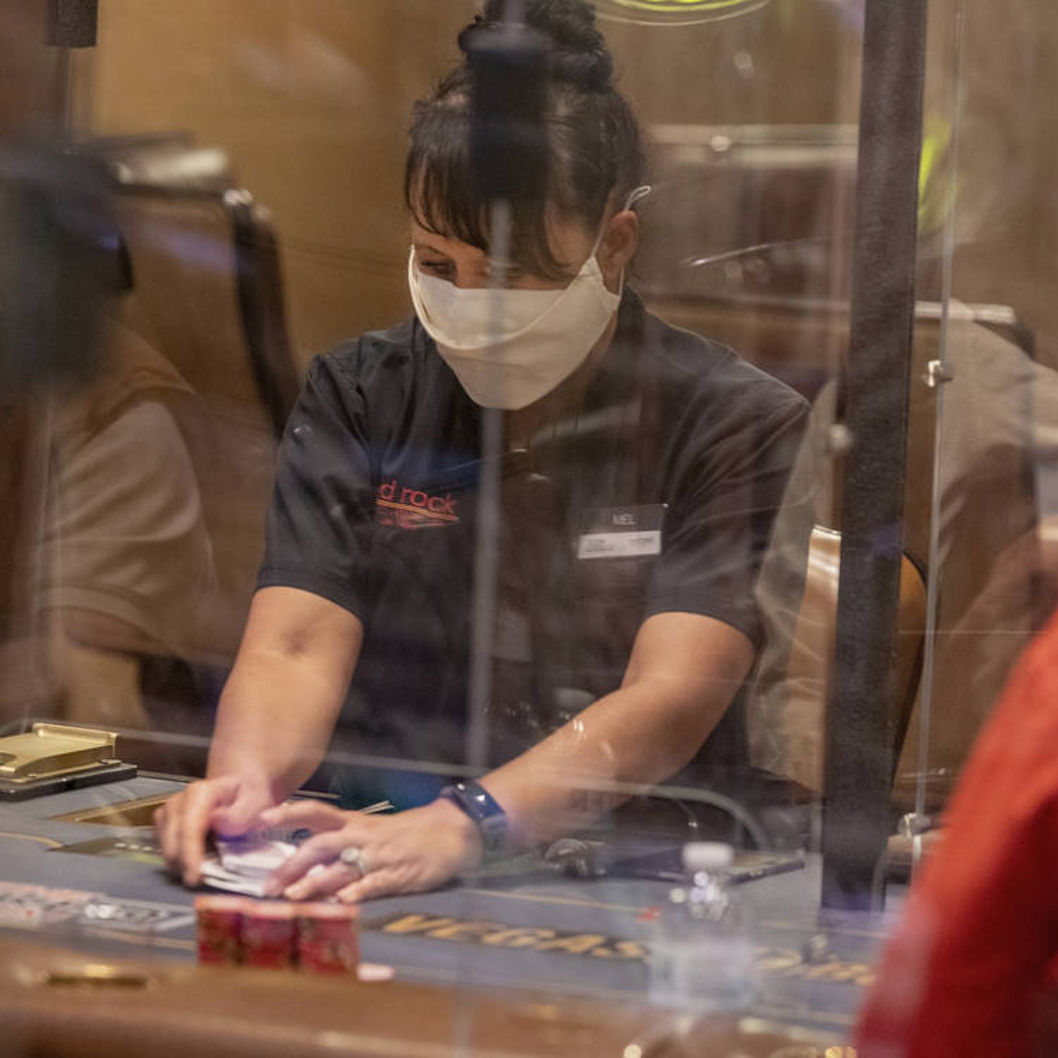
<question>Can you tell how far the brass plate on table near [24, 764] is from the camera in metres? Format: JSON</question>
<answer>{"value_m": 2.40}</answer>
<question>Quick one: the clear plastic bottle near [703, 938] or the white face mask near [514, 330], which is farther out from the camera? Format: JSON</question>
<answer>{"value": "white face mask"}</answer>
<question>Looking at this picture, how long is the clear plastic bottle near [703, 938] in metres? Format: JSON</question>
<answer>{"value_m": 0.12}</answer>
